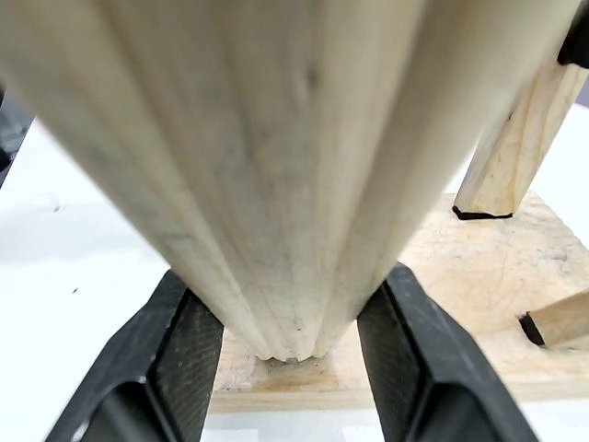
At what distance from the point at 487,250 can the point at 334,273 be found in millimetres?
143

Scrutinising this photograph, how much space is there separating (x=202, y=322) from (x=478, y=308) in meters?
0.128

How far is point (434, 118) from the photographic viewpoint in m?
0.038

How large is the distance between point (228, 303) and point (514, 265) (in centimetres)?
15.9

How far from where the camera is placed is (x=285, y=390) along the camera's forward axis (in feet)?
0.355

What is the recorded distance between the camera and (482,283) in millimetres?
143

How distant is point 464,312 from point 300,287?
10.9 centimetres

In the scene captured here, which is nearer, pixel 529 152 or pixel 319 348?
pixel 319 348

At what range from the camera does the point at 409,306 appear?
0.060m

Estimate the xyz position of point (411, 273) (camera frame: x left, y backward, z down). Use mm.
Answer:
(-29, -68, 8)

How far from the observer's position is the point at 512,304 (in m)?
0.132

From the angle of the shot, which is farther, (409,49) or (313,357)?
(313,357)

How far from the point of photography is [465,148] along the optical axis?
0.043m

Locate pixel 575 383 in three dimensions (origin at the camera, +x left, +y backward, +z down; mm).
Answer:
(-112, -107, 57)

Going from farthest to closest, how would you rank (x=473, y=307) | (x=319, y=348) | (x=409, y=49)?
(x=473, y=307), (x=319, y=348), (x=409, y=49)

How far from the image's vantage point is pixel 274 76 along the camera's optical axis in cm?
3.3

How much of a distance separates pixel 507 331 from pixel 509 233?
74 millimetres

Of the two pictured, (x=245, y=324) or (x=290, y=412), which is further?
(x=290, y=412)

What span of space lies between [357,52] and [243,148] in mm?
18

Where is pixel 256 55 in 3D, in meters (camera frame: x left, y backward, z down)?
(0.004, -0.032, -0.021)

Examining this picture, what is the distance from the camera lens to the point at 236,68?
0.107 feet

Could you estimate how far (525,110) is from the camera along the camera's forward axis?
0.155 metres

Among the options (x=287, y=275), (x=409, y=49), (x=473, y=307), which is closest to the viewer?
(x=409, y=49)
